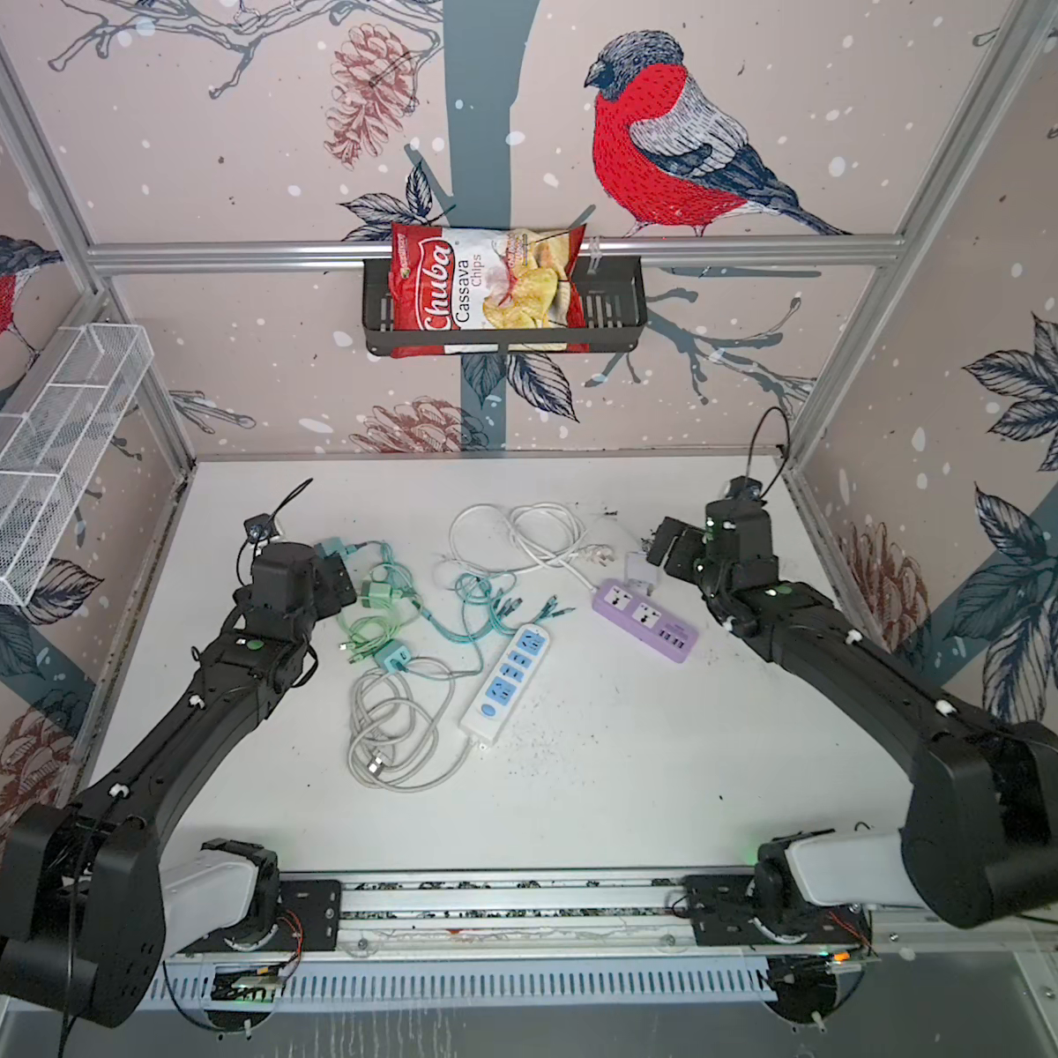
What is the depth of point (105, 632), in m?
1.03
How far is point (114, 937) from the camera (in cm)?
40.0
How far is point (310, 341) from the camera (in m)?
1.11
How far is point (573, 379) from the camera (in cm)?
118.6
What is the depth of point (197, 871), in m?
0.57
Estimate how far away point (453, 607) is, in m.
1.02
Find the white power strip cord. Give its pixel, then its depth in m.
(534, 535), 1.111 m
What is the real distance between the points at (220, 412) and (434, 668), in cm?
65.2
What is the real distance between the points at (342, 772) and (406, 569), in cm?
32.8
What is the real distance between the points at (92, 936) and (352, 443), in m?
0.97
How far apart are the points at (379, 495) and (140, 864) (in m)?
0.93
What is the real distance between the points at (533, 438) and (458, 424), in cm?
15.6
